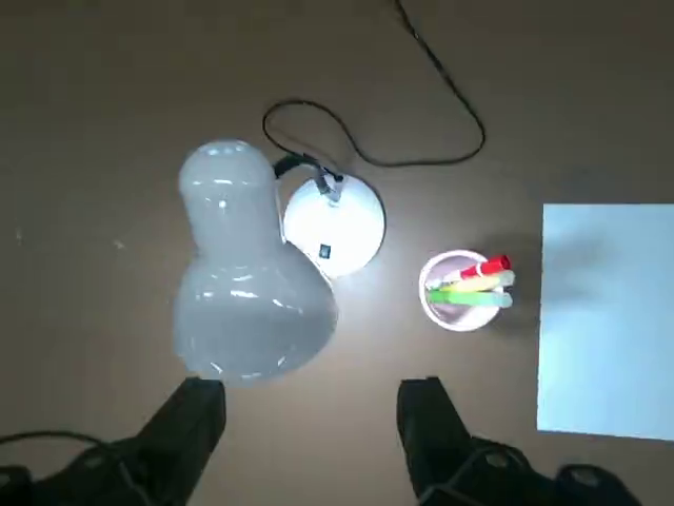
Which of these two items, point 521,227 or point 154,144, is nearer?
point 521,227

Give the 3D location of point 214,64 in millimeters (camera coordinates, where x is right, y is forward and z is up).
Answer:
(-180, 578, 275)

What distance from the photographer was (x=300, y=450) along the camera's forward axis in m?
0.58

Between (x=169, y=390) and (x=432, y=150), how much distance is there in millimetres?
510

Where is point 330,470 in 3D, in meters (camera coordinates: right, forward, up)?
(-0.014, 0.571, -0.301)

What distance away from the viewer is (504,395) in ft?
1.76

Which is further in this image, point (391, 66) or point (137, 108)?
point (137, 108)

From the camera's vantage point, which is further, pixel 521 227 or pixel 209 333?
pixel 521 227

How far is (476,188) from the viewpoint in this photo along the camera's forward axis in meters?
0.53

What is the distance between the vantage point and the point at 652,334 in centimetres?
51.0

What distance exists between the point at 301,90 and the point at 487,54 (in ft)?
0.82

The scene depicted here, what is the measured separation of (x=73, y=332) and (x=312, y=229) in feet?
1.35

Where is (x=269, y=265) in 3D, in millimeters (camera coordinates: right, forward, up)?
(-42, 240, -5)

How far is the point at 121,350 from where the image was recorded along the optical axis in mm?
610

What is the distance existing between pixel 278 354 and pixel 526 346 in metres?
0.40

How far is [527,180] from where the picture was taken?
52.5 centimetres

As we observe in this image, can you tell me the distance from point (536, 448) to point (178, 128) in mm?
663

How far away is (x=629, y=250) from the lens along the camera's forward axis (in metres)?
0.51

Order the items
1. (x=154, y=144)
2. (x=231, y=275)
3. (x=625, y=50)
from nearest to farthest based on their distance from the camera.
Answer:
(x=231, y=275) → (x=625, y=50) → (x=154, y=144)

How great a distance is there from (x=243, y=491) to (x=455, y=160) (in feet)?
1.82

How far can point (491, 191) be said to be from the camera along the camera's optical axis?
0.53 metres

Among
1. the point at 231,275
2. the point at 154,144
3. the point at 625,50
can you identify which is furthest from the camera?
the point at 154,144

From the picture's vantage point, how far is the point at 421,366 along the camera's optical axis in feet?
1.80
